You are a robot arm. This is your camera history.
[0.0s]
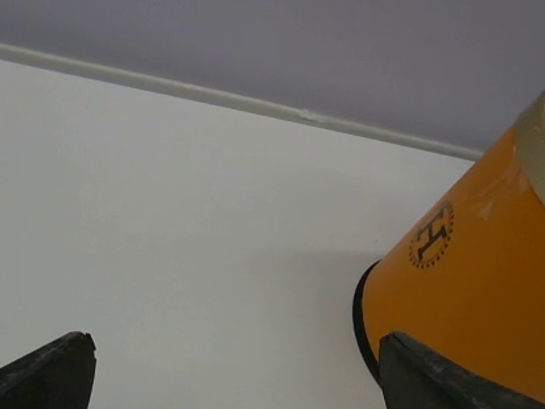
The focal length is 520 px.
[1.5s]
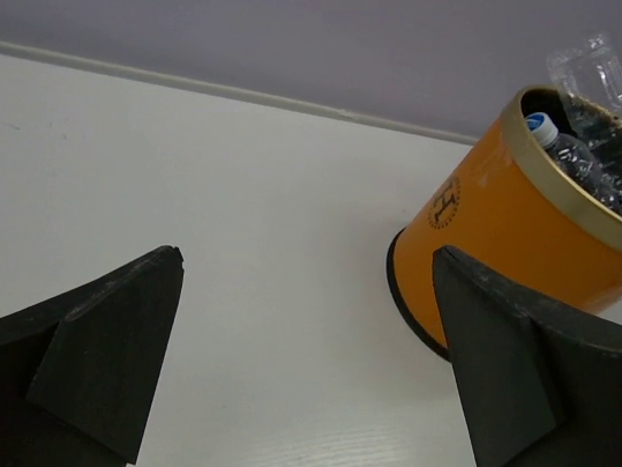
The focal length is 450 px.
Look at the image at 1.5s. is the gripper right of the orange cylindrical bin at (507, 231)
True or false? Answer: False
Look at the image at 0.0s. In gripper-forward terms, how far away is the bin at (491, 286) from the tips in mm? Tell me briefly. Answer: Estimated 162 mm.
